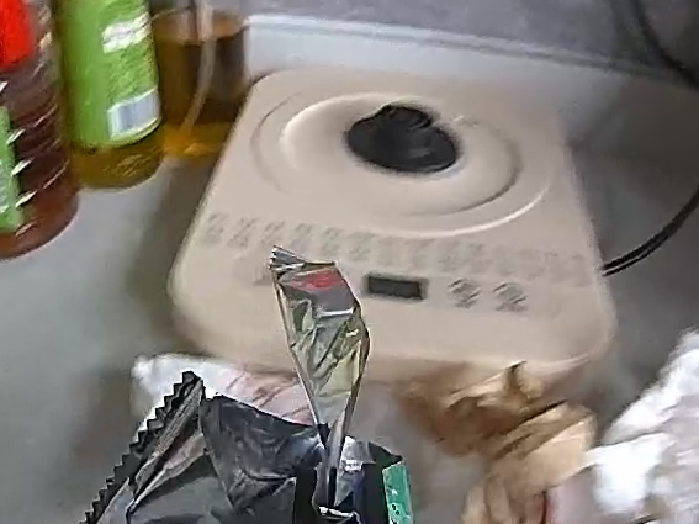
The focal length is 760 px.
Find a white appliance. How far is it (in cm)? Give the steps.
Position in the image: (444, 201)
Edges: (200, 208), (597, 248)
Size in the image = sqrt((597 - 200)^2 + (248 - 208)^2) = 399 px
Physical size: about 17.1 cm
Distance from the camera = focal length * physical size / size in the image = 760 * 17.1 / 399 = 32.6 cm
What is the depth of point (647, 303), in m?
0.33
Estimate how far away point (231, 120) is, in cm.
40.3
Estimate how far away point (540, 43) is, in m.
0.42
